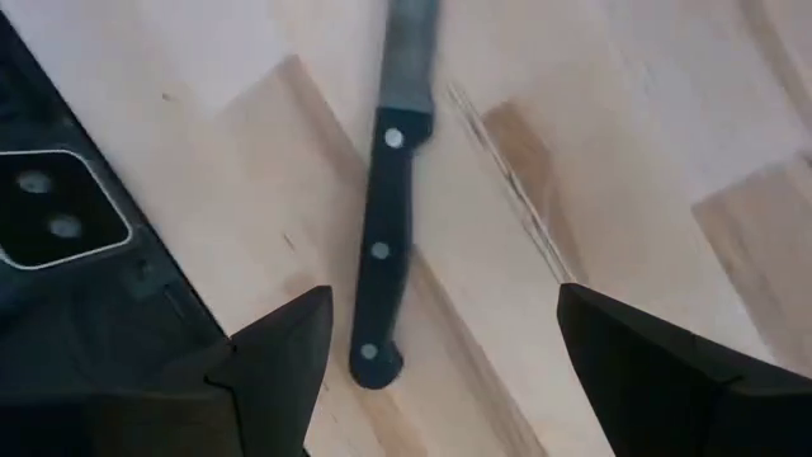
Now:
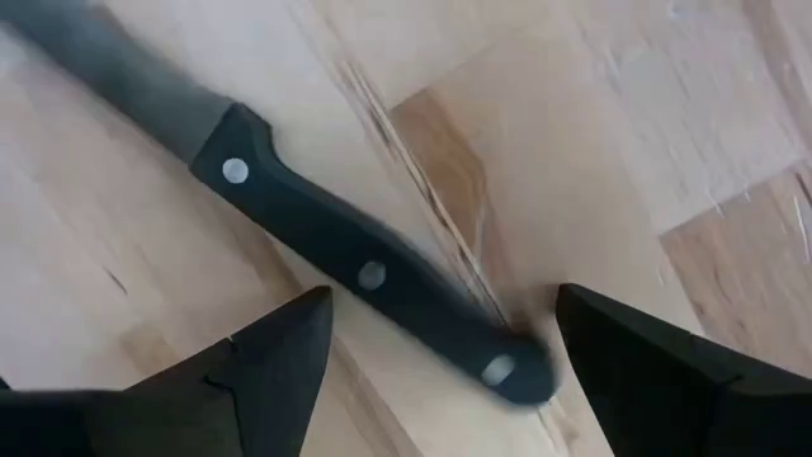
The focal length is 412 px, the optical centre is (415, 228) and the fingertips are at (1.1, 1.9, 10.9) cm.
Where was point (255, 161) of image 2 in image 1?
[410, 141]
